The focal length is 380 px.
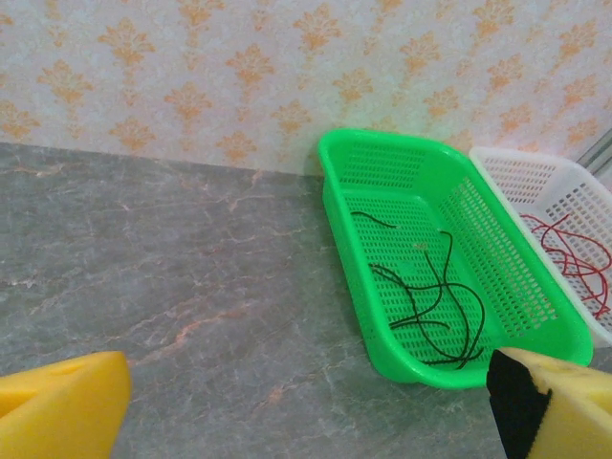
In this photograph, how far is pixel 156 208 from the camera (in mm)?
488

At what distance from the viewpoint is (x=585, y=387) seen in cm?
6.9

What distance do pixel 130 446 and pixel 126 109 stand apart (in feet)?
1.281

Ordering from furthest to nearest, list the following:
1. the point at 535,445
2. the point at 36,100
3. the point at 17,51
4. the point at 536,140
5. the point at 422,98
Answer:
the point at 536,140
the point at 422,98
the point at 36,100
the point at 17,51
the point at 535,445

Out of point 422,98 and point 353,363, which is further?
point 422,98

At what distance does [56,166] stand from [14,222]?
0.100 metres

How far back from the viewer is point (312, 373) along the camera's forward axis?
1.311 feet

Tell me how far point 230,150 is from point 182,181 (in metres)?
0.086

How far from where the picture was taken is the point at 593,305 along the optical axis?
58.5 centimetres

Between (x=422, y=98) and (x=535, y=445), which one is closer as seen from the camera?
(x=535, y=445)

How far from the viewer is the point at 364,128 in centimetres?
56.9

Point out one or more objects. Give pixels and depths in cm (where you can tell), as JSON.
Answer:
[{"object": "green basket", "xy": [344, 191]}, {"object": "white basket", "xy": [535, 177], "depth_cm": 67.9}]

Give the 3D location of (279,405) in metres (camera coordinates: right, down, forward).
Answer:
(-0.021, 0.173, 0.370)

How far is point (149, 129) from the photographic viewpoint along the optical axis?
0.514 m

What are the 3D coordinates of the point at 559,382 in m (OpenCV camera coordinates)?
(0.049, 0.029, 0.071)

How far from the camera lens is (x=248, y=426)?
1.150 ft

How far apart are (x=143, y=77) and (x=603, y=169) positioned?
76.9 cm

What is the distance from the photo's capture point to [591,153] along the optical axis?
0.669m
